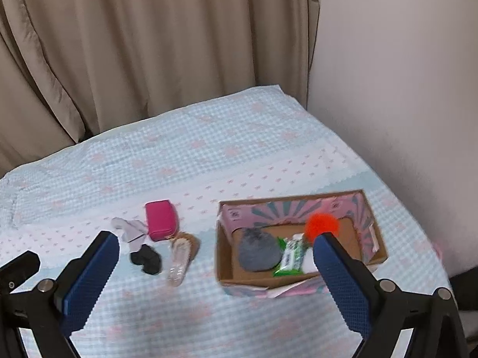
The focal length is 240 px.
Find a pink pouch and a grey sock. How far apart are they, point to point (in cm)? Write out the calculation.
Pink pouch: pixel (161, 219), depth: about 53.5 cm
Grey sock: pixel (130, 228), depth: about 54.1 cm
Difference in the image plane: about 8.7 cm
Depth difference = 54.1 - 53.5 = 0.6 cm
Total distance = sqrt(difference in the image plane^2 + depth difference^2) = sqrt(8.7^2 + 0.6^2) = 8.7 cm
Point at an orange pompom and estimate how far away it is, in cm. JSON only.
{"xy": [321, 225], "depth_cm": 42.2}
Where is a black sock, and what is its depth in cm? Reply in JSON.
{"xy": [146, 259], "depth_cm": 48.0}
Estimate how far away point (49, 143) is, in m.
0.842
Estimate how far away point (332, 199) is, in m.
0.435
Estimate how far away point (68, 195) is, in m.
0.671
